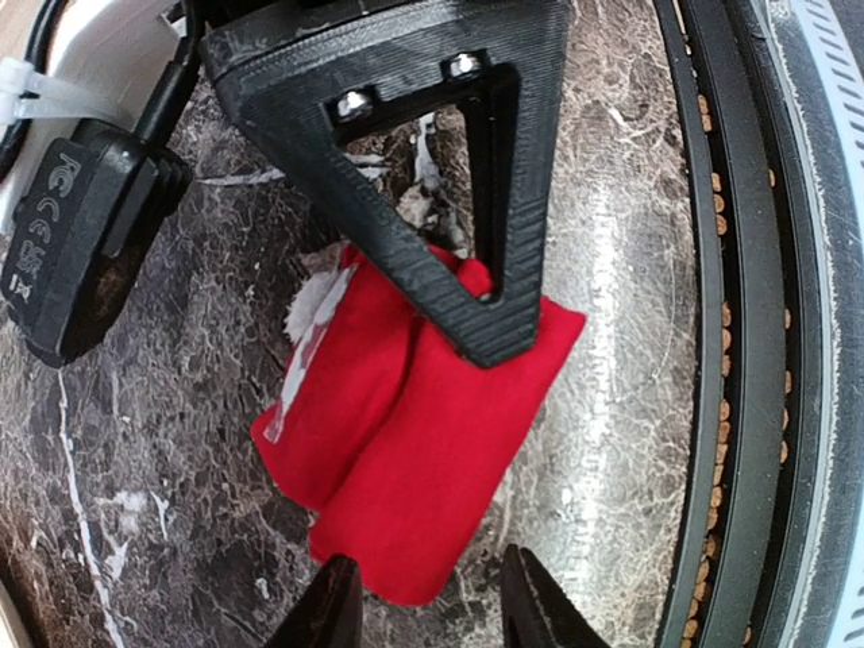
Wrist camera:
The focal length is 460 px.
**The red sock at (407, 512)'s position minus the fingertip position, in camera axes x right, y down, z forward, units of cm: what is it?**
(-0.5, -0.7, 1.4)

